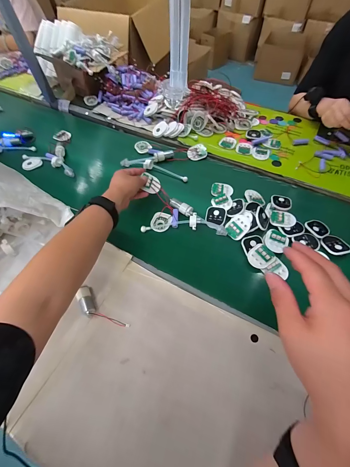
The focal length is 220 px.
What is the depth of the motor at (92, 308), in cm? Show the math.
Edges: (82, 285), (125, 327)
True size ~ 11.4 cm
Size in the image = sqrt((125 - 82)**2 + (327 - 285)**2) = 60 px
Depth = focal length * true size / size in the image = 220 * 11.4 / 60 = 41.8 cm
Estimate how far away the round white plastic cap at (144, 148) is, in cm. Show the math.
Edges: (134, 147), (152, 147)
True size ~ 6.0 cm
Size in the image = 152 - 134 = 18 px
Depth = focal length * true size / size in the image = 220 * 6.0 / 18 = 73.3 cm
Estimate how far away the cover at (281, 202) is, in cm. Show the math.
Edges: (270, 201), (292, 205)
True size ~ 5.7 cm
Size in the image = sqrt((292 - 270)**2 + (205 - 201)**2) = 22 px
Depth = focal length * true size / size in the image = 220 * 5.7 / 22 = 57.0 cm
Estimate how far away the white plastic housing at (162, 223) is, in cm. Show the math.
Edges: (150, 222), (171, 222)
True size ~ 5.2 cm
Size in the image = 171 - 150 = 21 px
Depth = focal length * true size / size in the image = 220 * 5.2 / 21 = 54.5 cm
